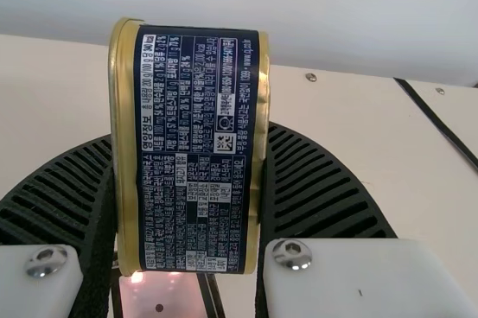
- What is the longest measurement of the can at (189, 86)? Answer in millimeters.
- 80 millimeters.
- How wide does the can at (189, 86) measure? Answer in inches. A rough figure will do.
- 2 inches.
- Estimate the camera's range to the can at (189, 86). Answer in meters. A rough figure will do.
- 0.10 meters.
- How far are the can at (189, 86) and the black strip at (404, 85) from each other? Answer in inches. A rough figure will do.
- 19 inches.
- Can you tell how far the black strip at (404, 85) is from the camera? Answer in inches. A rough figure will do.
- 19 inches.
